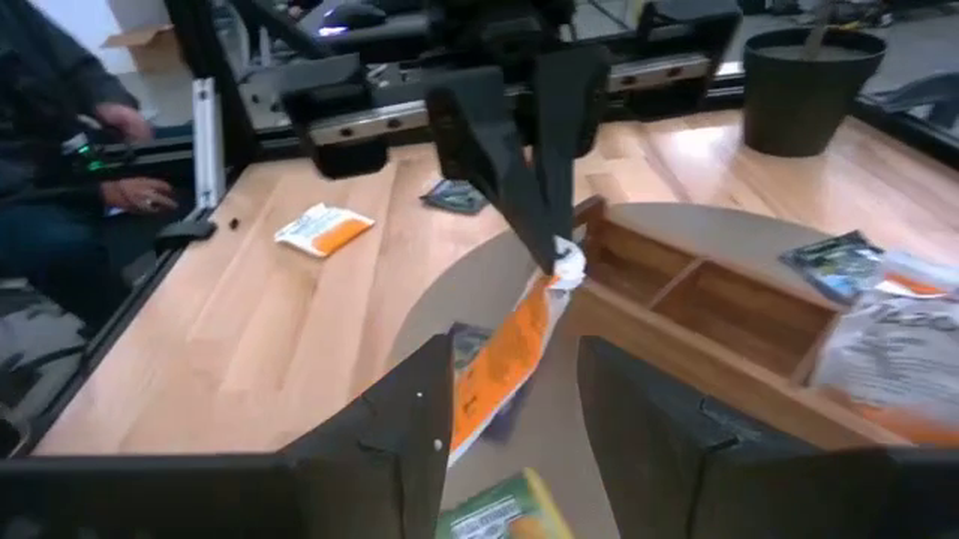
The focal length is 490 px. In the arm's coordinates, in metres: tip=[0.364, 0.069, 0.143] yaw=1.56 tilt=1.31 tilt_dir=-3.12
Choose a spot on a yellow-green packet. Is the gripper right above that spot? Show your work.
Yellow-green packet: pixel (511, 511)
Going straight down, the gripper lands: below the image
Offset right in the image ~ -0.009 m
Offset up in the image ~ 0.043 m
Image right, in the arm's axes = (cos(yaw), sin(yaw)) = (cos(1.56), sin(1.56)) = (0.011, 1.000)
Image up, in the arm's axes = (-sin(yaw), cos(yaw)) = (-1.000, 0.011)
Move = offset right * image right + offset up * image up = -0.009 * (0.011, 1.000) + 0.043 * (-1.000, 0.011) = (-0.043, -0.009) m
Goal = tip + move = (0.364, 0.069) + (-0.043, -0.009) = (0.321, 0.060) m
Length of the move = sqrt((-0.043)**2 + (-0.009)**2) = 0.044 m
Lined up (within 0.02 m)? 0.044 >= 0.02, so no
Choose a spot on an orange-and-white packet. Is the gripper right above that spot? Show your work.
Orange-and-white packet: pixel (327, 225)
Going straight down, the gripper lands: below the image
Offset right in the image ~ -0.171 m
Offset up in the image ~ 0.327 m
Image right, in the arm's axes = (cos(yaw), sin(yaw)) = (cos(1.56), sin(1.56)) = (0.011, 1.000)
Image up, in the arm's axes = (-sin(yaw), cos(yaw)) = (-1.000, 0.011)
Move = offset right * image right + offset up * image up = -0.171 * (0.011, 1.000) + 0.327 * (-1.000, 0.011) = (-0.329, -0.167) m
Goal = tip + move = (0.364, 0.069) + (-0.329, -0.167) = (0.035, -0.098) m
Length of the move = sqrt((-0.329)**2 + (-0.167)**2) = 0.369 m
Lined up (within 0.02 m)? 0.369 >= 0.02, so no
